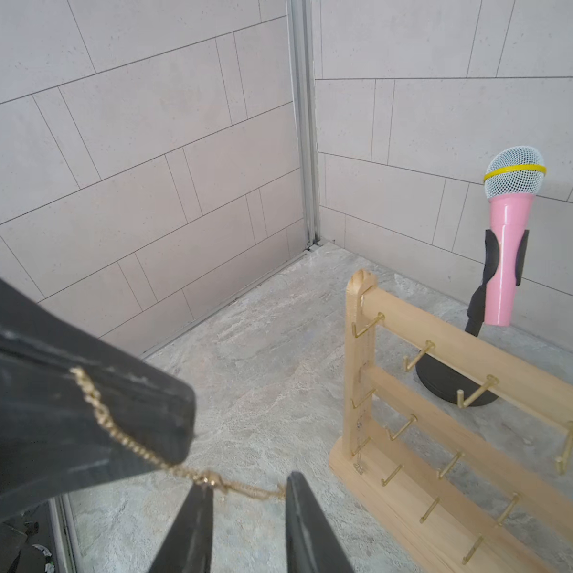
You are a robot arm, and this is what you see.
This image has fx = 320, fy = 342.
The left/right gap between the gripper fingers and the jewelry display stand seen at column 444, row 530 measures 7.3 in right.
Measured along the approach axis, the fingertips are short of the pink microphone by 11.3 in.
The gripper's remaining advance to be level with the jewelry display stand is 4.8 in.
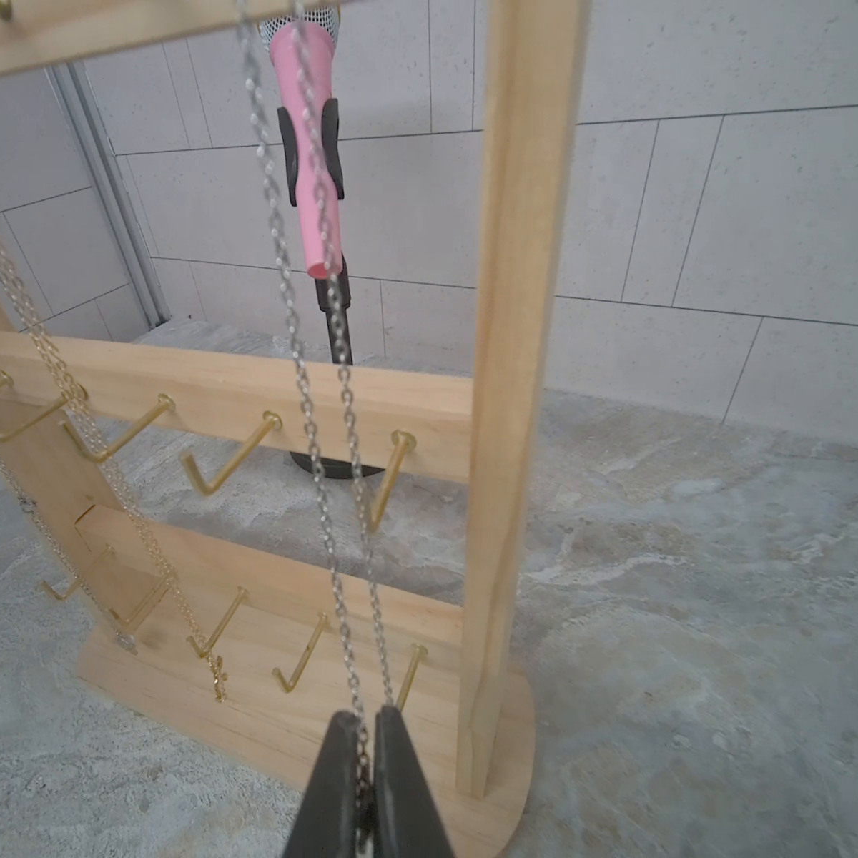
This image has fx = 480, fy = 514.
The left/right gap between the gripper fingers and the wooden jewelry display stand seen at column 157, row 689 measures 4.5 in left.
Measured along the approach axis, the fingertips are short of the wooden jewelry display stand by 4.7 in.
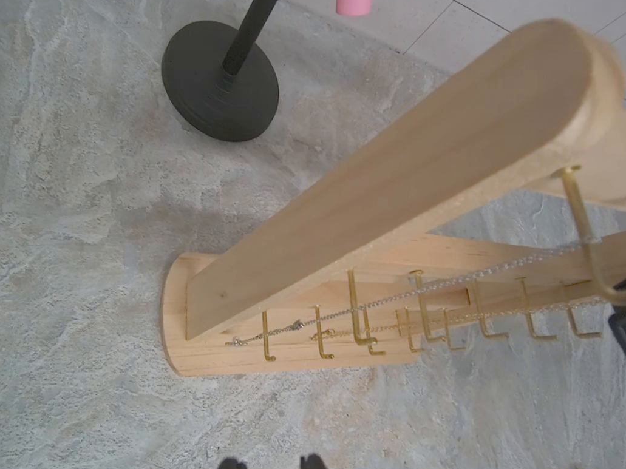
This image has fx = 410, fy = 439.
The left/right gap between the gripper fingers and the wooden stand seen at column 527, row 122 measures 2.0 in right.
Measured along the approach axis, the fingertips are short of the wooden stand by 0.8 in.
